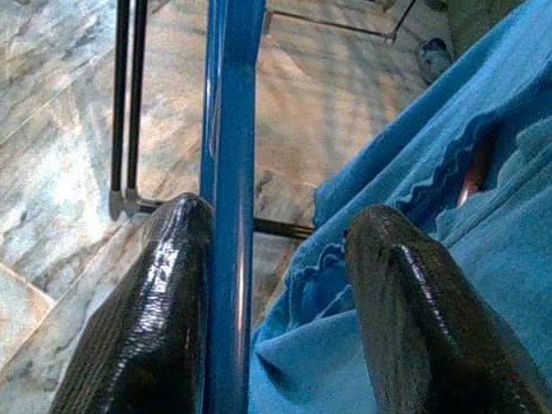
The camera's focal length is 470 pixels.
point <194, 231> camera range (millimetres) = 85
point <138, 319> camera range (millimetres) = 62
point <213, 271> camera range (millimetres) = 87
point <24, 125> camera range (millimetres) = 910
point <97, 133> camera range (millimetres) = 938
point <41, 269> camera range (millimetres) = 780
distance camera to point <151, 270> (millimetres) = 71
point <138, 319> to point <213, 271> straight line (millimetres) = 26
